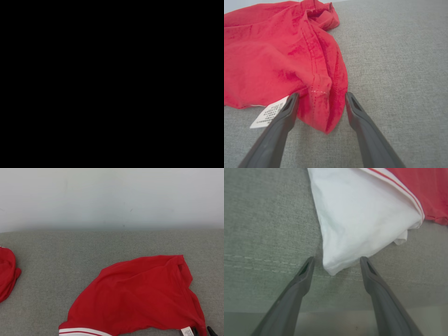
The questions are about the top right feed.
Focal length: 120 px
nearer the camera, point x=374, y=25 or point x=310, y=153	point x=310, y=153
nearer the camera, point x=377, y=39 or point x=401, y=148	point x=401, y=148
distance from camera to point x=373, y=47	171 millimeters
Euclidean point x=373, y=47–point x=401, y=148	130 millimeters
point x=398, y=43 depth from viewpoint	172 millimeters
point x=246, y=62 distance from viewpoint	161 millimeters
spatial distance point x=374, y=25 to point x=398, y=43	63 millimeters
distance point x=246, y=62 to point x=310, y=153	160 millimeters
